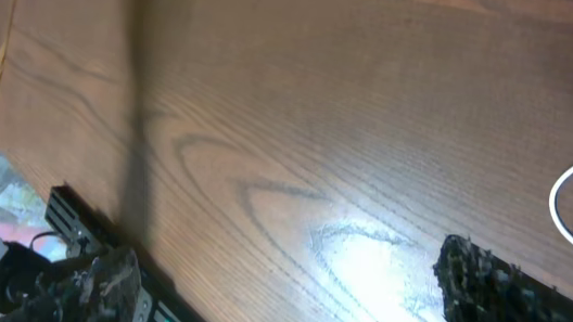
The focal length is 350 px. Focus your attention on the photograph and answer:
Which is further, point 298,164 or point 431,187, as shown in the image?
point 298,164

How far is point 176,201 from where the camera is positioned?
42.8 cm

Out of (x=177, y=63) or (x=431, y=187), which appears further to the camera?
(x=177, y=63)

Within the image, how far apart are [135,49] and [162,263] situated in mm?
290

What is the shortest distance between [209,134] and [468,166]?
0.859 feet

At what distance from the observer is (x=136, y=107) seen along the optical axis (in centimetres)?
47.2

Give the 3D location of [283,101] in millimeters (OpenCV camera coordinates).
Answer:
(-3, -59, 344)

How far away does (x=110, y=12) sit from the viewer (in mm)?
508

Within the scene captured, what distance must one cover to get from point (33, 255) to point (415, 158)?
40.2 cm

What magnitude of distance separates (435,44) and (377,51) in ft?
0.151

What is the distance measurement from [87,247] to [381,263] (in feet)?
1.332

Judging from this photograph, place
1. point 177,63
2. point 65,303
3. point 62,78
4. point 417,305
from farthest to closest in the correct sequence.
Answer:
point 62,78 > point 177,63 > point 417,305 > point 65,303

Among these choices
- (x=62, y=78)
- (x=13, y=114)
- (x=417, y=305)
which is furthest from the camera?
(x=13, y=114)

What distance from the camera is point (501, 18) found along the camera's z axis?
0.805 feet

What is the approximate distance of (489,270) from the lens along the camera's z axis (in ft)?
0.277

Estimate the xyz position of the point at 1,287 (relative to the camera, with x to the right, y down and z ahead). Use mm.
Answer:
(-282, 126, 344)

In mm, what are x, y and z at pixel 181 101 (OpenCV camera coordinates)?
(-127, -73, 423)

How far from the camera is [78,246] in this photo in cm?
49.7

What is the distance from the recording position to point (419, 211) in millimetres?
277

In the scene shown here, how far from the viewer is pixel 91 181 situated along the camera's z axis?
1.750ft

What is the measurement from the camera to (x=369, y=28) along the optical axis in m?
0.297

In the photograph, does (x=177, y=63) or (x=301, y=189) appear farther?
(x=177, y=63)

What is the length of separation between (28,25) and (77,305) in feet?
2.620
